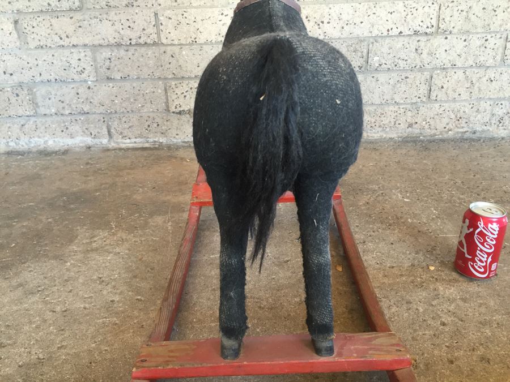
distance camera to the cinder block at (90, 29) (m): 1.6
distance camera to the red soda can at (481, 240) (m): 1.0
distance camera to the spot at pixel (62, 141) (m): 1.7
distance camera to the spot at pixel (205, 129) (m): 0.7
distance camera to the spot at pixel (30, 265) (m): 1.2
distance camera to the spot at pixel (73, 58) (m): 1.6
